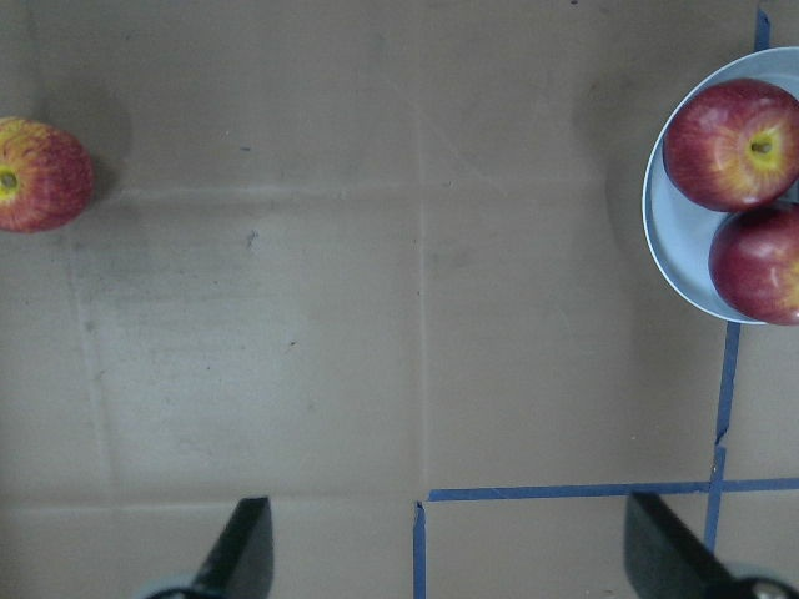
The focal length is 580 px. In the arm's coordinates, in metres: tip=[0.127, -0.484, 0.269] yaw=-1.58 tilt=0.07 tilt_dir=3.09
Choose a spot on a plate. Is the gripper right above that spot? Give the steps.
Plate: at (681, 227)
Going straight down, the gripper lands at: (420, 318)
Gap right in the picture ≈ 0.184 m
Gap up in the picture ≈ 0.064 m
Picture right, in the arm's axes = (cos(yaw), sin(yaw)) = (cos(-1.58), sin(-1.58)) = (-0.009, -1.000)
Picture up, in the arm's axes = (-sin(yaw), cos(yaw)) = (1.000, -0.009)
Move = gap right × picture right + gap up × picture up = 0.184 × (-0.009, -1.000) + 0.064 × (1.000, -0.009) = (0.062, -0.185) m
Goal = tip + move = (0.127, -0.484) + (0.062, -0.185) = (0.189, -0.669) m
Distance to move = √(0.062² + (-0.185)²) = 0.195 m
Lined up (within 0.02 m)? 0.195 ≥ 0.02, so no
